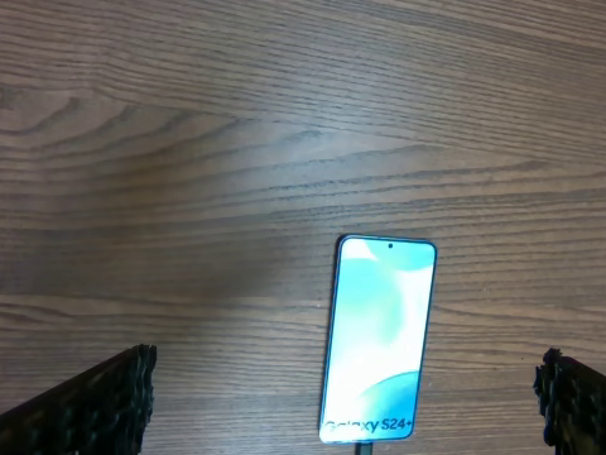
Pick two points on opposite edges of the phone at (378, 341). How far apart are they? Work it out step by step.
True size ~ 7.4 cm
Edge pixels: (329, 337), (424, 346)
Apparent size = sqrt((424 - 329)**2 + (346 - 337)**2) = 95 px
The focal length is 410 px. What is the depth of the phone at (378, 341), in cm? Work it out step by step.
Depth = focal length * true size / apparent size = 410 * 7.4 / 95 = 31.9 cm
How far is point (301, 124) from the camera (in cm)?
27.7
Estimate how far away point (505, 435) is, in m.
0.357
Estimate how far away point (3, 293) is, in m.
0.246
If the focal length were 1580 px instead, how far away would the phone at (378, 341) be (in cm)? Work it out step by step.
Depth = focal length * true size / apparent size = 1580 * 7.4 / 95 = 123.1 cm
